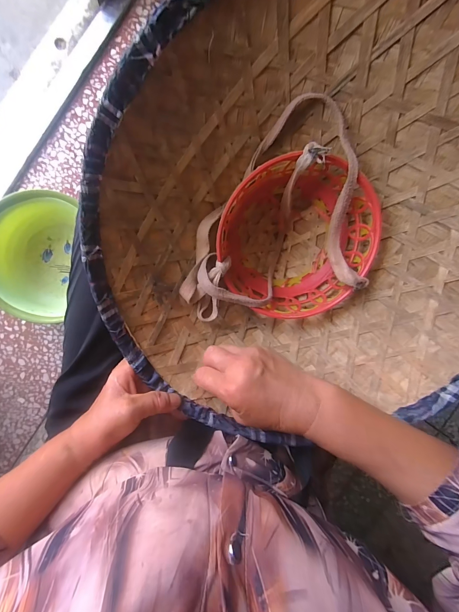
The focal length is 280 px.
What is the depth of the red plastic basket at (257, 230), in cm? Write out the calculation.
Endpoints: (298, 151), (298, 318)
Real size ~ 20.5 cm
Apparent size = 318 - 151 = 167 px
Distance from the camera = focal length * real size / apparent size = 280 * 20.5 / 167 = 34.4 cm
